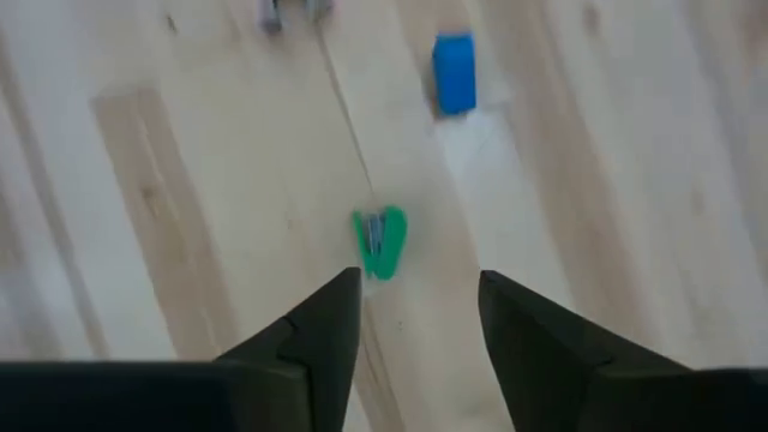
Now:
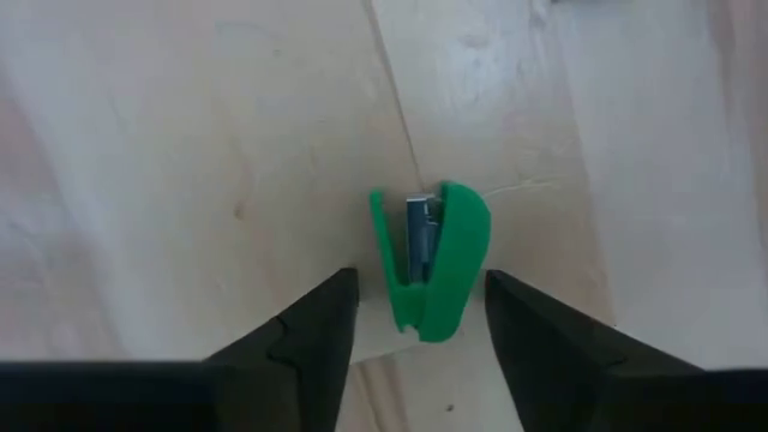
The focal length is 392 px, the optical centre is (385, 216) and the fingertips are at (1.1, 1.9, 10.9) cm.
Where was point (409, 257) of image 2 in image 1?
[371, 241]
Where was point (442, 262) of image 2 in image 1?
[386, 241]
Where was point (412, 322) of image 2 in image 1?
[373, 270]
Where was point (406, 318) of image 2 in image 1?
[370, 269]
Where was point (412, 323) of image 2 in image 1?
[373, 271]
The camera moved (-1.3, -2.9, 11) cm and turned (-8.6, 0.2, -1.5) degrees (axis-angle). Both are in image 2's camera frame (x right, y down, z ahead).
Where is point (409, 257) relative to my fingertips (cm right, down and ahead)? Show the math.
In image 1: (371, 241)
Lens distortion: small
Corrected for the turn = (371, 241) rotated by (8.6, -0.2, 1.5) degrees = (370, 182)
Disparity in y = 182 - 257 = -75 px
Pixels from centre = 182 - 216 = -34 px
Depth = (focal length * move down - pixels from centre * move ahead) / disparity = (392 * (-2.9) - (-34) * 11) / (-75) = (-1136.8 - (-374)) / (-75) = -762.8 / (-75) = 10.2 cm
Right of the camera = (x - centre x) * depth / focal length = (409 - 385) * 10.2 / 392 = 0.6 cm
Down from the camera = (y - centre y) * depth / focal length = (257 - 216) * 10.2 / 392 = 1.1 cm
Offset = (right, down, depth) - fingertips = (0.6, 1.1, 10.2) - (1.1, 1.9, 10.9) = (-0.5, -0.8, -0.7) cm
Between the fingers? yes
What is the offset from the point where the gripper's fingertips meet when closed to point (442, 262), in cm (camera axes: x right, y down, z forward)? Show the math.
In image 1: (386, 241)
Lens distortion: small
Corrected for the turn = (386, 241) rotated by (8.6, -0.2, 1.5) degrees = (385, 182)
Disparity in y = 182 - 262 = -80 px
Pixels from centre = 182 - 216 = -34 px
Depth = (focal length * move down - pixels from centre * move ahead) / disparity = (392 * (-2.9) - (-34) * 11) / (-80) = (-1136.8 - (-374)) / (-80) = -762.8 / (-80) = 9.5 cm
Right of the camera = (x - centre x) * depth / focal length = (442 - 385) * 9.5 / 392 = 1.4 cm
Down from the camera = (y - centre y) * depth / focal length = (262 - 216) * 9.5 / 392 = 1.1 cm
Offset = (right, down, depth) - fingertips = (1.4, 1.1, 9.5) - (1.1, 1.9, 10.9) = (0.3, -0.8, -1.4) cm
Between the fingers? maybe
